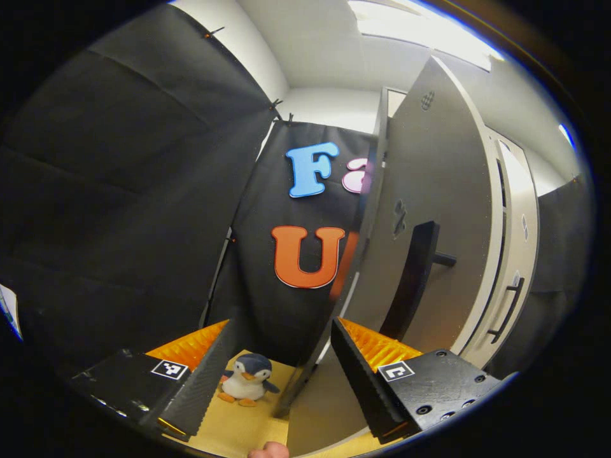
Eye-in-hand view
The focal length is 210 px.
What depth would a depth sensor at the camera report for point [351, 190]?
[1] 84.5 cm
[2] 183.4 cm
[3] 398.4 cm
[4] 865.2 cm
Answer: [1]
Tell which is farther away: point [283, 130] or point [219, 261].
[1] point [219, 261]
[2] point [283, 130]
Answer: [2]
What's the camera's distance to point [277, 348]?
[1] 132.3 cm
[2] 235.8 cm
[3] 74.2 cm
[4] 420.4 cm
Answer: [3]
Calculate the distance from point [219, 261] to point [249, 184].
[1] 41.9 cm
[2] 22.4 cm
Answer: [1]
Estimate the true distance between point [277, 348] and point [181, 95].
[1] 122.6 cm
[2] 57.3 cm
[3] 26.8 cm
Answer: [1]
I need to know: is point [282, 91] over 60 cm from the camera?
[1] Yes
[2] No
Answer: [1]
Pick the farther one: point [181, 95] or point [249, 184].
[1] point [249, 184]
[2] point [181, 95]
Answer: [1]
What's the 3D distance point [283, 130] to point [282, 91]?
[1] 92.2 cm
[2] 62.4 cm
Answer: [1]
